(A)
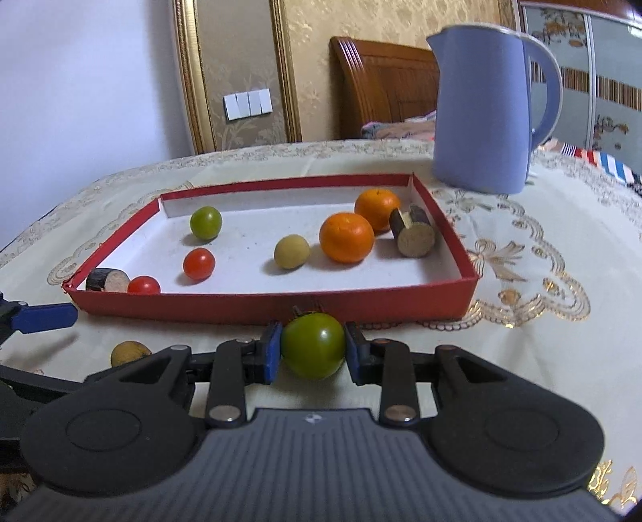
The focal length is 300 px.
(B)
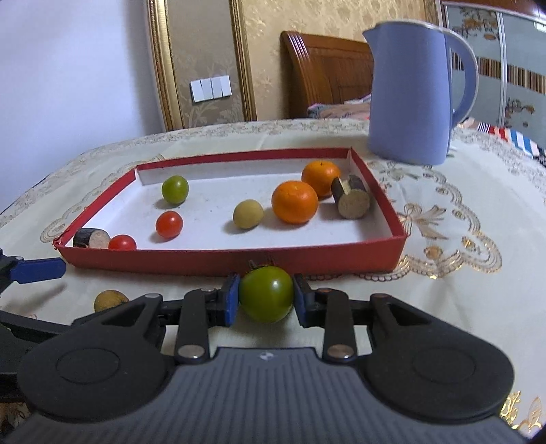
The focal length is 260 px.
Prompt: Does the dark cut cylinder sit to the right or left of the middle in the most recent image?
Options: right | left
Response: left

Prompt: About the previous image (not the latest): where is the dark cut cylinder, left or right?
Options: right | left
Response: left

